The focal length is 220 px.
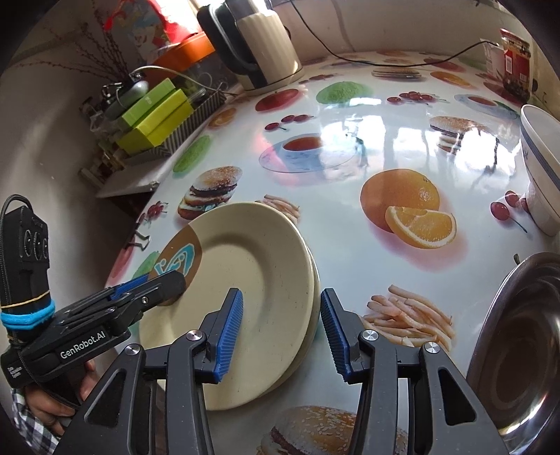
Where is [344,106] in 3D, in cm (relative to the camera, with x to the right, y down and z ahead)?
(8.6, -17.3, 23.6)

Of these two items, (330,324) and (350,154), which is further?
(350,154)

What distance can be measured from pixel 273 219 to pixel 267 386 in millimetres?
98

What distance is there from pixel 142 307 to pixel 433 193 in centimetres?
22.5

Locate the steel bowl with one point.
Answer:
(518, 350)

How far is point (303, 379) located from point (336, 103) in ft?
1.009

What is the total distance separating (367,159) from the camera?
175 mm

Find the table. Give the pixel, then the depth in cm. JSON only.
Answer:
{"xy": [350, 147], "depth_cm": 19.1}

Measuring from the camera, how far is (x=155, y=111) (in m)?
0.359

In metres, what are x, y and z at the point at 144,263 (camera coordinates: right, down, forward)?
(-0.172, 0.033, 0.234)

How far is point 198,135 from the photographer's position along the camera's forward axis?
1.236 feet

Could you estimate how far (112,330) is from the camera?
8.2 cm

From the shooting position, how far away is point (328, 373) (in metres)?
0.105

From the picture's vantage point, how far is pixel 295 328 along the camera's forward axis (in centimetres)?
10.1

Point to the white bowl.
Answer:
[539,168]

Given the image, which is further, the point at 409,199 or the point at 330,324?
the point at 409,199

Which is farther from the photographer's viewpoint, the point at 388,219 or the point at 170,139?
the point at 170,139

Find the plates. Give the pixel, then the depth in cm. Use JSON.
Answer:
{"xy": [252, 280], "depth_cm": 13.4}

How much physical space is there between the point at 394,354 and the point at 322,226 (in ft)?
0.358

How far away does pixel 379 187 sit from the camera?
6.11 inches

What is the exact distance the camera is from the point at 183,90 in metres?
0.451
